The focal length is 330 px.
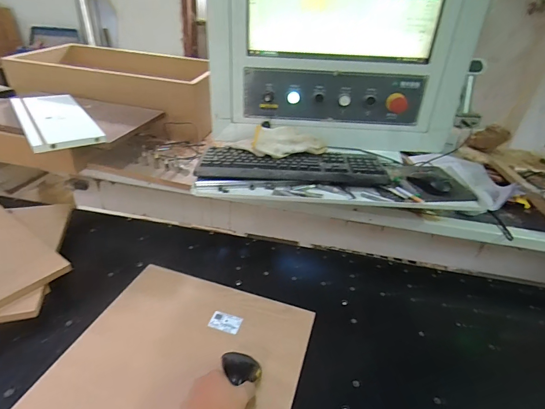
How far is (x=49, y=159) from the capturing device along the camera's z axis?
1.312 metres

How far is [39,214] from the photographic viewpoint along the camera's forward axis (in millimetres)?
857

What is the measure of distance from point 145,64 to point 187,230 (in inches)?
32.44

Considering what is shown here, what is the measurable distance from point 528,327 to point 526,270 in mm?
539

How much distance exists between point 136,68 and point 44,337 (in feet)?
3.653

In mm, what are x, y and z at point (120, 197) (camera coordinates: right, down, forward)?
(-598, -29, 1313)

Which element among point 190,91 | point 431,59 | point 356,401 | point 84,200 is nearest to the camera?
point 356,401

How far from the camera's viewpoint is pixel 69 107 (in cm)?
95.1

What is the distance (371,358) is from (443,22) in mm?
762

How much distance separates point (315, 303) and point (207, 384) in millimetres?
357

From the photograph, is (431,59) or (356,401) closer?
(356,401)

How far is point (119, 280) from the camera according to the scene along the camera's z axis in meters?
0.756

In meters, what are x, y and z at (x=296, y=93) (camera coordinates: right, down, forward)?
(0.060, -0.282, 0.849)

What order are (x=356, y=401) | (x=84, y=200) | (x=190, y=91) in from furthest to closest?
(x=84, y=200)
(x=190, y=91)
(x=356, y=401)

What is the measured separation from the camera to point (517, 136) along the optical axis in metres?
1.563

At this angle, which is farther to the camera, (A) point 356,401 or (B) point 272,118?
(B) point 272,118

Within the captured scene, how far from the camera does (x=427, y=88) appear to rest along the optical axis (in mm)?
841

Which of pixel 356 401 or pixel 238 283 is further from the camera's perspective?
pixel 238 283

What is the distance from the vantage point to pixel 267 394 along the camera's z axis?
1.834 ft

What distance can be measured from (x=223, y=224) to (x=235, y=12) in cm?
74.7

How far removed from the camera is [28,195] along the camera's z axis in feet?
7.883

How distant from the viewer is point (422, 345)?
0.688 meters

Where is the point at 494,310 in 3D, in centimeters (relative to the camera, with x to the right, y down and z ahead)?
(50.8, 24.1, 76.3)
